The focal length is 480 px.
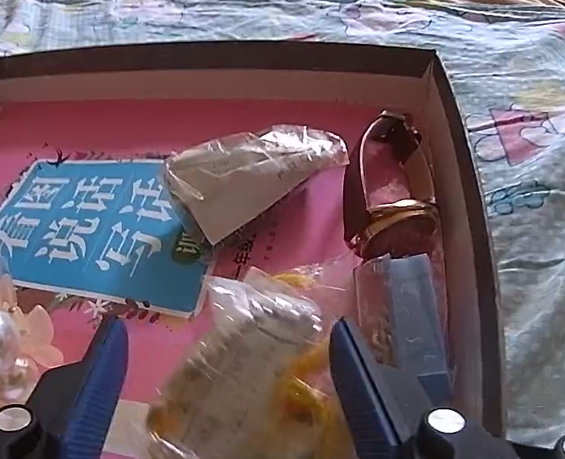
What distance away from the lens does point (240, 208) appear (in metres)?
0.187

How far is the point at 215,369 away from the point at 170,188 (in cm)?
8.2

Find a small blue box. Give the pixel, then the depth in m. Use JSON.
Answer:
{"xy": [411, 314], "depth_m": 0.134}

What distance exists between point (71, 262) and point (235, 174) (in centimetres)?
8.1

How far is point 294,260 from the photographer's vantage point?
0.628ft

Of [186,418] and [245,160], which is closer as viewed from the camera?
[186,418]

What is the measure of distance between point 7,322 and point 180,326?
0.064 metres

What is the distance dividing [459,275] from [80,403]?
136 millimetres

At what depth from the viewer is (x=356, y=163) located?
19.0 cm

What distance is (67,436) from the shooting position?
7.0 cm

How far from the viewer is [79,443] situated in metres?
0.074

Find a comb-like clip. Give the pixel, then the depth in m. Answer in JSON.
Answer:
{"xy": [233, 374], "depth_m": 0.131}

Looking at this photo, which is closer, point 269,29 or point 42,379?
point 42,379

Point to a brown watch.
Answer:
[387,204]

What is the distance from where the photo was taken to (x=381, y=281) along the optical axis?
144 mm

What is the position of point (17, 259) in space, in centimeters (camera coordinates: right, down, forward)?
(-12.0, 1.5, 19.2)

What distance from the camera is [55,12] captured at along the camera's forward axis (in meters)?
0.420

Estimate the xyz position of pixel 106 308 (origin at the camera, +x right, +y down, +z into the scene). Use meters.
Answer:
(-0.068, 0.032, 0.175)

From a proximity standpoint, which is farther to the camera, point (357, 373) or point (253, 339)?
point (253, 339)

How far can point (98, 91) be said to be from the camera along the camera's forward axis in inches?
11.00

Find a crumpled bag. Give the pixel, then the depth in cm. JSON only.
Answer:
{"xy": [256, 174], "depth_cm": 18.7}
